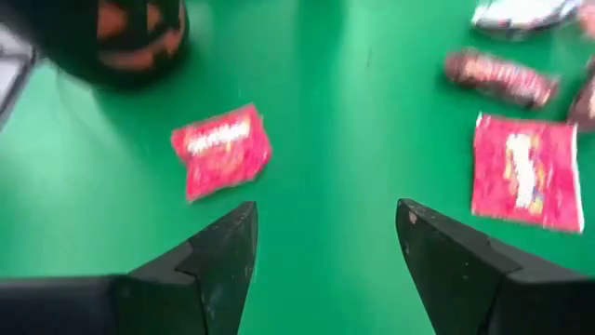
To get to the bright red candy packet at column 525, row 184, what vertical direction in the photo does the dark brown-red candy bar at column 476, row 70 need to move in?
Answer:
Down.
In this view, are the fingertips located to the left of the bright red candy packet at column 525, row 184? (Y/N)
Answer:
Y.
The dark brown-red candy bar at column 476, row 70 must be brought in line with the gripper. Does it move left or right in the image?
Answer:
Left.
